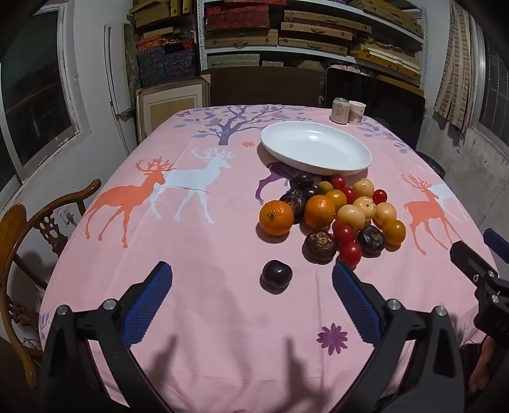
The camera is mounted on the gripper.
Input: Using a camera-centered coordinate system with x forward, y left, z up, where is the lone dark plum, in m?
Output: 0.191, -0.026, -0.068
